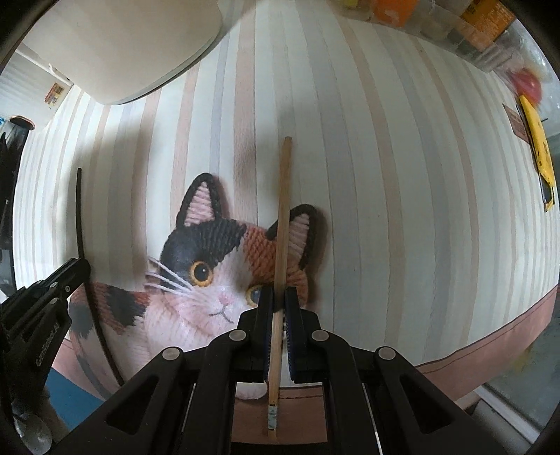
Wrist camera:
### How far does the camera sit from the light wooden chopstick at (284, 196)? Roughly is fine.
About 5 inches

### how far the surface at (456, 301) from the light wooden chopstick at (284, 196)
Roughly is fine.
About 6 inches

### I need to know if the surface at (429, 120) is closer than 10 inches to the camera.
Yes

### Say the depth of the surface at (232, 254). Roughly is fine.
About 5 inches

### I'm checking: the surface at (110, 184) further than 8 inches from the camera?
No

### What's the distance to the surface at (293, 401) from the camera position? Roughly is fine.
About 5 inches

